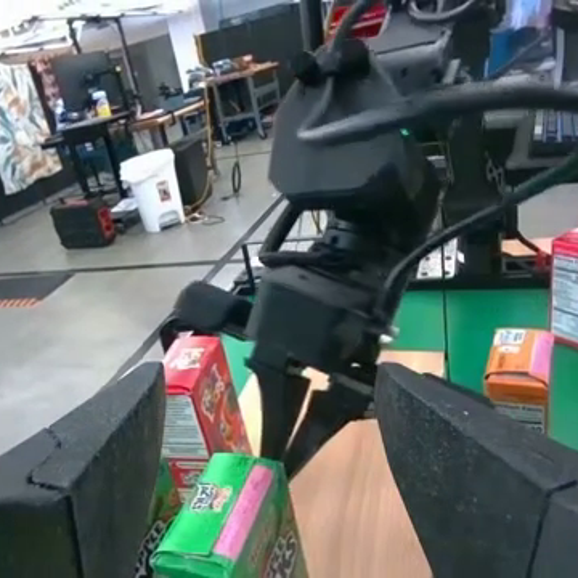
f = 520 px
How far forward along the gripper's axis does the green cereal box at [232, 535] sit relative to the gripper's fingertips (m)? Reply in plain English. 0.089 m forward.
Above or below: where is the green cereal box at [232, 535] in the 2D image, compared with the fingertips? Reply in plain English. In the 2D image, the green cereal box at [232, 535] is below the fingertips.
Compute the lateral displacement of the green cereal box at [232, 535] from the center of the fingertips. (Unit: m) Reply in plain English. Just about 0.007 m left.
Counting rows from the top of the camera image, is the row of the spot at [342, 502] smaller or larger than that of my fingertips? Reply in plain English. The row number is larger for the spot at [342, 502].
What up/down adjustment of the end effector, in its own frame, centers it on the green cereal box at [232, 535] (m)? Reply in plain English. Around 0.130 m down, I think.
